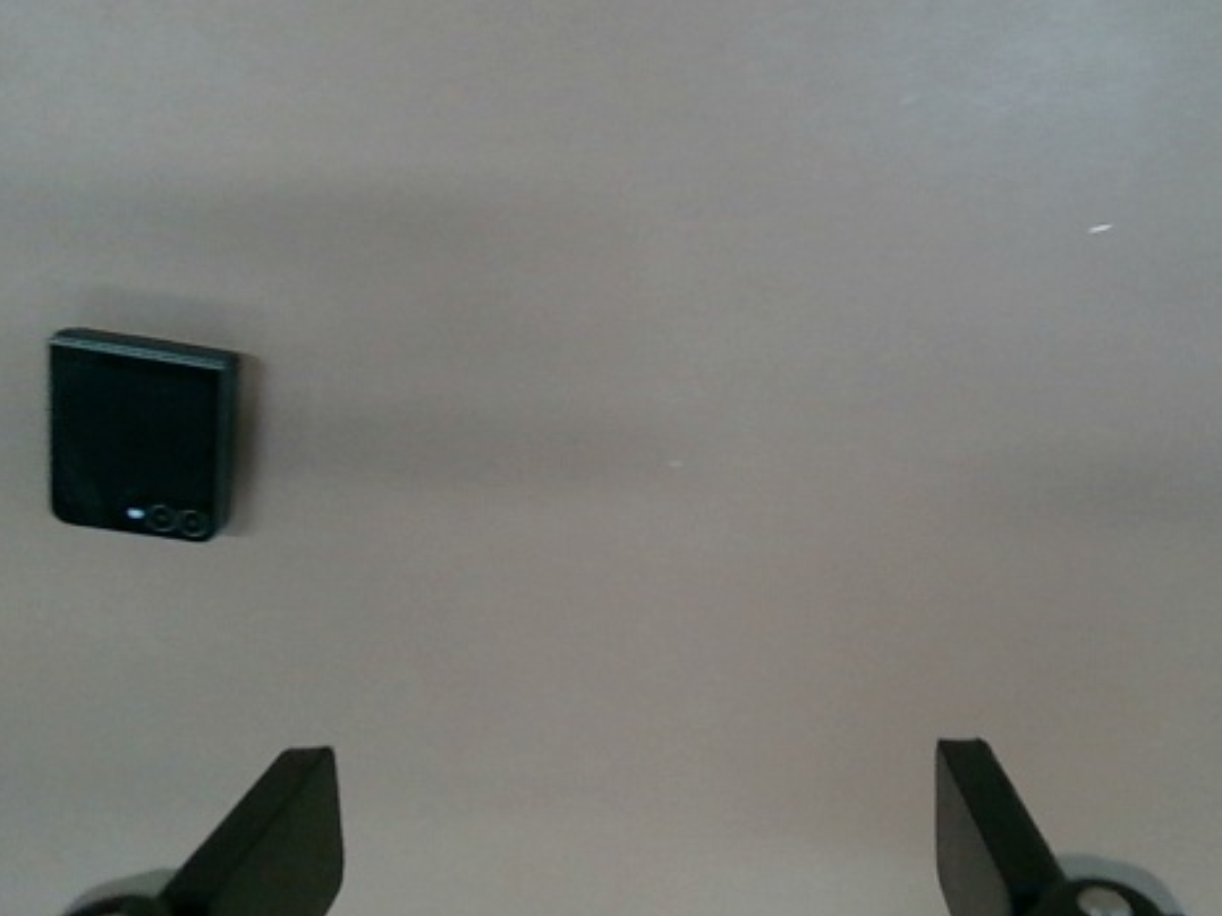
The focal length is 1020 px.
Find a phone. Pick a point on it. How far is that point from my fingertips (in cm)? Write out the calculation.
Where the fingertips would meet: pixel (638, 762), depth ~ 16.4 cm
Phone: pixel (145, 433), depth ~ 41.4 cm
Ahead = object depth - fingertip depth = 41.4 - 16.4 = 25.0 cm
Right of the fingertips ~ -22.0 cm
Down from the fingertips ~ -4.4 cm
Total distance = sqrt(ahead**2 + right**2 + down**2) = sqrt(25.0**2 + (-22.0)**2 + (-4.4)**2) = 33.6 cm
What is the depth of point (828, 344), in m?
0.44
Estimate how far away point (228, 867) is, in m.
0.12
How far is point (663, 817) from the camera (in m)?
0.50
